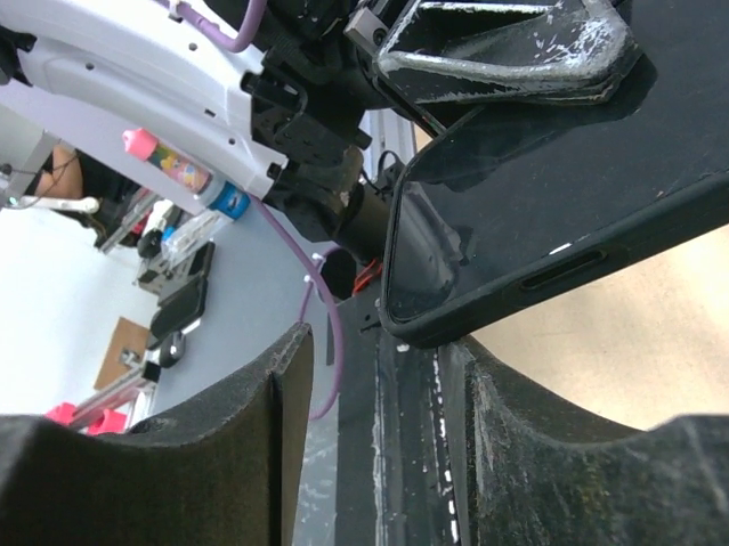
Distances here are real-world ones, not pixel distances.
What is the Euclidean distance between the spot at <655, 522> and the spot at <381, 22>? Tell me briefly.
Best guess: 17.8 cm.
Is the spot at <381, 22> further back in the scene than the spot at <512, 288>? Reply YES or NO.
YES.
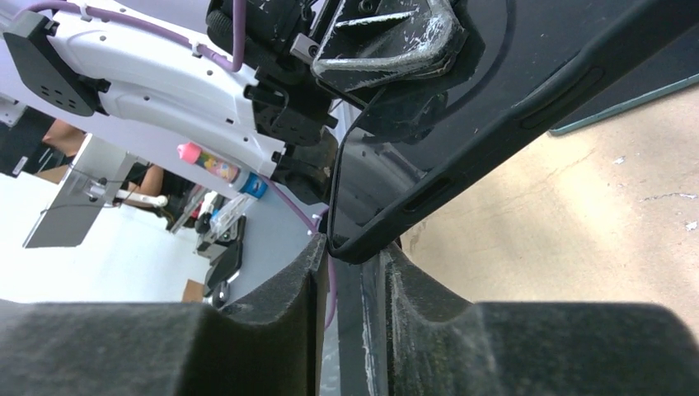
What is the Euclidean distance between the spot at <114, 271> and the spot at <110, 80>? Tell me briefly.
Best guess: 275.6 cm.
Is the spot at <114, 271> further back in the scene than the spot at <494, 256>? Reply YES or NO.
YES.
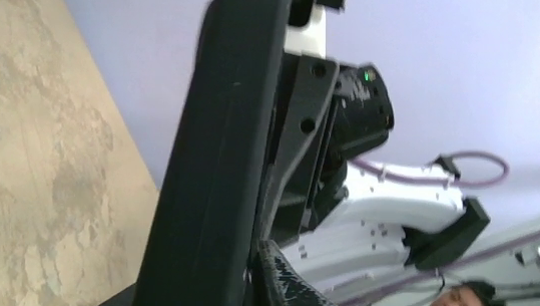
What is the Euclidean distance between the spot at <32, 116> and the spot at <109, 207>? Tell me briefly.
Best guess: 15.7 cm.
Is the spot at <153, 146> further back in the scene than the spot at <84, 184>? Reply YES or NO.
YES.
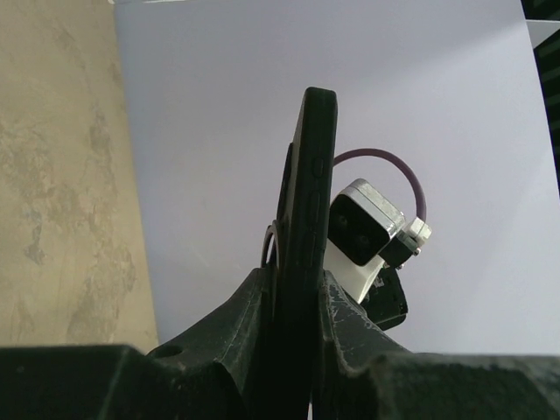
What is the Euclidean distance between the spot at <548, 325> and the spot at <328, 35>? Tell me briefly.
Best guess: 81.5 cm.
Is the spot at <504, 287> further back in the scene than the spot at <28, 144>? Reply YES or NO.
YES.
